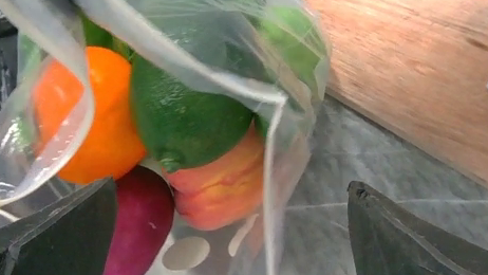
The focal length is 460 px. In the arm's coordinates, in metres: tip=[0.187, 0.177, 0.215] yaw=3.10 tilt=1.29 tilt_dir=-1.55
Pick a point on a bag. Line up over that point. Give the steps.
Bag: at (213, 25)
Where the gripper would land: (300, 270)
Error right in the image ≈ -0.012 m
Error up in the image ≈ 0.081 m
Image right, in the arm's axes = (cos(yaw), sin(yaw)) = (cos(3.10), sin(3.10)) = (-0.999, 0.042)
Image up, in the arm's axes = (-sin(yaw), cos(yaw)) = (-0.042, -0.999)
Move = error right × image right + error up × image up = -0.012 × (-0.999, 0.042) + 0.081 × (-0.042, -0.999) = (0.009, -0.081) m
Goal = tip + move = (0.187, 0.177) + (0.009, -0.081) = (0.196, 0.096) m
Distance to move = √(0.009² + (-0.081)²) = 0.081 m
Lined up already (within 0.02 m)? 0.081 ≥ 0.02, so no
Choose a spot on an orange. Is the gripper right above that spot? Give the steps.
Orange: at (111, 151)
Where the gripper would land: (300, 270)
Error right in the image ≈ -0.066 m
Error up in the image ≈ 0.034 m
Image right, in the arm's axes = (cos(yaw), sin(yaw)) = (cos(3.10), sin(3.10)) = (-0.999, 0.042)
Image up, in the arm's axes = (-sin(yaw), cos(yaw)) = (-0.042, -0.999)
Move = error right × image right + error up × image up = -0.066 × (-0.999, 0.042) + 0.034 × (-0.042, -0.999) = (0.065, -0.037) m
Goal = tip + move = (0.187, 0.177) + (0.065, -0.037) = (0.252, 0.140) m
Distance to move = √(0.065² + (-0.037)²) = 0.075 m
Lined up (within 0.02 m)? 0.075 ≥ 0.02, so no
